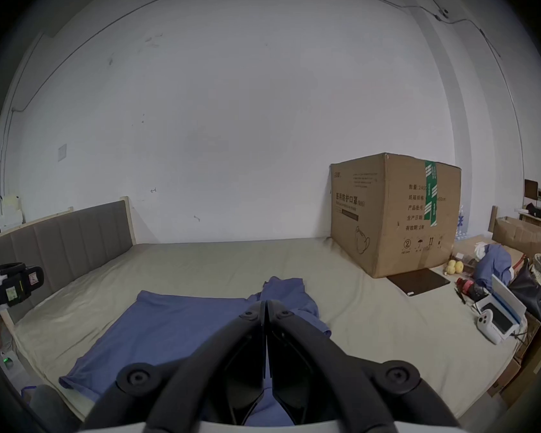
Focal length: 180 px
How far is the spot at (369, 254) from me, looking through this camera? I need it in cm.
Around 70.0 centimetres.

Tell me the distance between the spot at (253, 170) and the spot at (266, 86). I need it in cm.
Just about 58.9 centimetres.

What is the true 3D distance from the spot at (369, 254) to the spot at (168, 164)? I need it in cm.
It comes to 132.2 centimetres.

camera to the spot at (222, 130) distance pls
I need it in cm.
About 108.8 centimetres.

From where this photo was taken, how far away is the spot at (168, 164)? I need it in cm.
112.2 centimetres from the camera.

I need to know which of the spot at (266, 86) and the spot at (165, 213) is farther from the camera.
The spot at (165, 213) is further.

What distance separates the spot at (222, 214) from the camera? I need it in cm.
About 119.7 centimetres from the camera.

How far does the camera sit from the spot at (253, 170)? I need it in cm.
Roughly 114.7 centimetres from the viewpoint.

